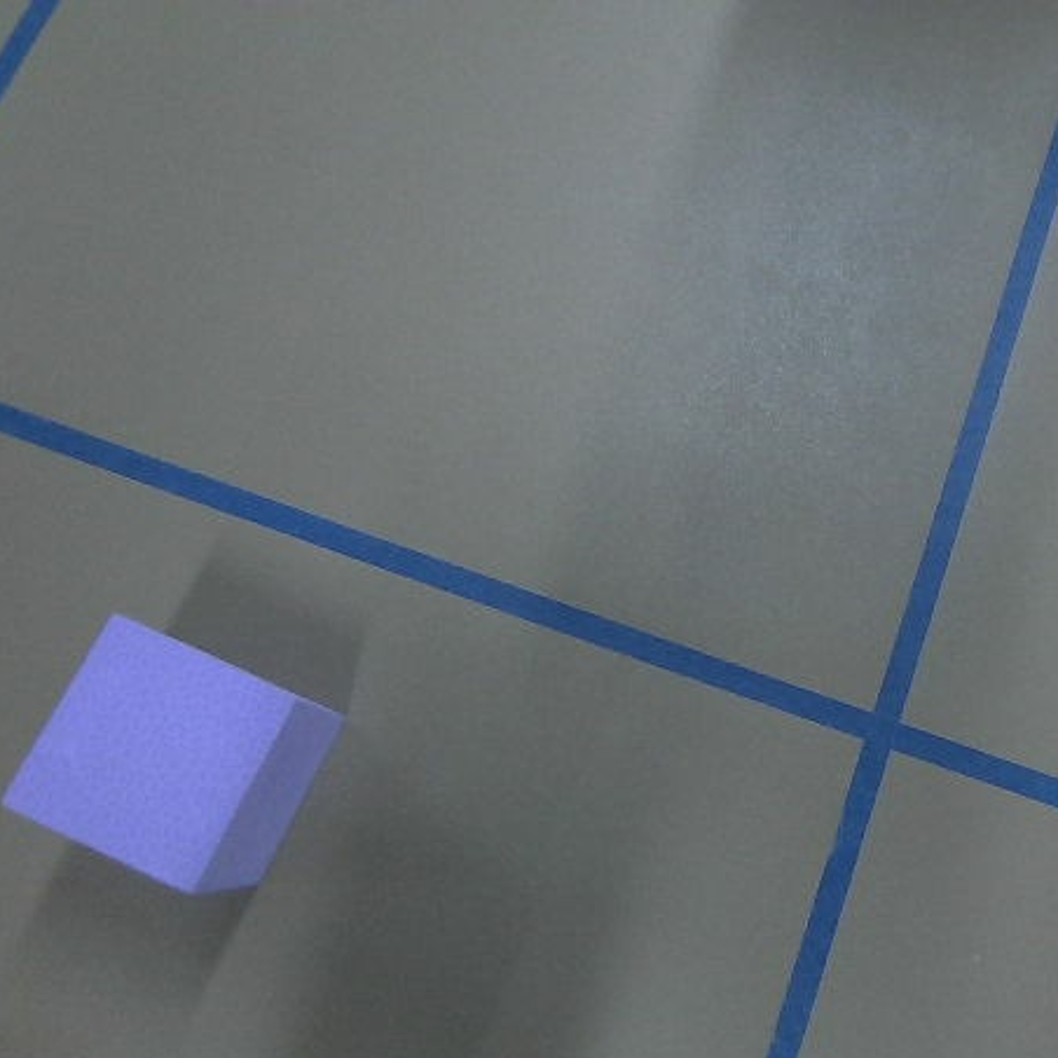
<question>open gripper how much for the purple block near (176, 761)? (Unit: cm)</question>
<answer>8.1</answer>
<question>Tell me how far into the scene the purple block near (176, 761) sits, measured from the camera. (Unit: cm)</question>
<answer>31.0</answer>
